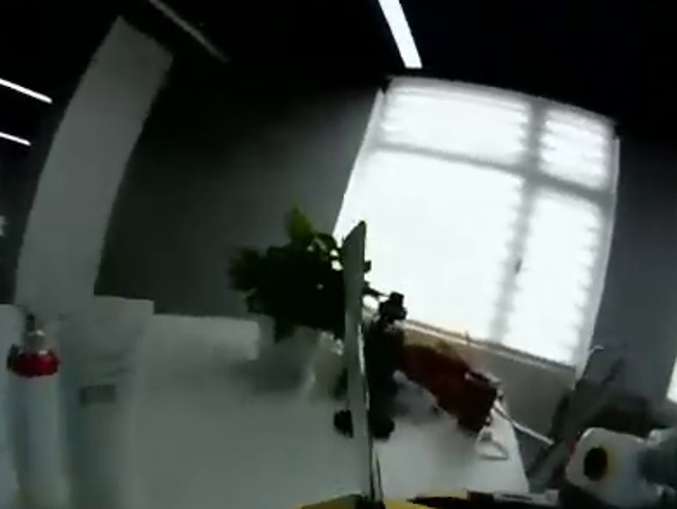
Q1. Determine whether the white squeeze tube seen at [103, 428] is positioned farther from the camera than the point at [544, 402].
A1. no

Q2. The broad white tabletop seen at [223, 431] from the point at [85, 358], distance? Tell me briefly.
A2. Around 0.35 meters, point to point.

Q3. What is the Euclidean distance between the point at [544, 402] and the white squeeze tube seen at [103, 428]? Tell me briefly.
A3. Somewhere around 2.20 meters.

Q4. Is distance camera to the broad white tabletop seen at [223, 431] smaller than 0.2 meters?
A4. no

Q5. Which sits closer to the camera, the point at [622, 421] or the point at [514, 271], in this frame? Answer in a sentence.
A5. The nearer one is the point at [622, 421].

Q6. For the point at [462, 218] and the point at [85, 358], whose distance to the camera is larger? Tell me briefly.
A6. Probably the point at [462, 218].

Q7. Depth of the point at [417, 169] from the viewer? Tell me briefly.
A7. Estimated at 2.34 meters.

